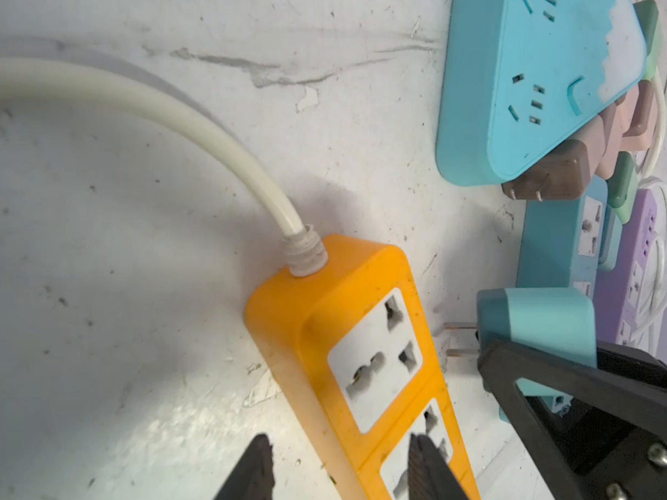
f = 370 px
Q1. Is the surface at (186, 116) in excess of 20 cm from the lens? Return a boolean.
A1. False

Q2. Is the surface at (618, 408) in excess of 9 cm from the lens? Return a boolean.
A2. True

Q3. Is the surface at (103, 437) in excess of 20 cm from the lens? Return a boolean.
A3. False

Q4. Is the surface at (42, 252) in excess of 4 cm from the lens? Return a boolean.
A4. True

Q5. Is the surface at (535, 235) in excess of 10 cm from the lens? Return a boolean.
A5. True

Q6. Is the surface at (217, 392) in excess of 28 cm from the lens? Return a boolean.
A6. False

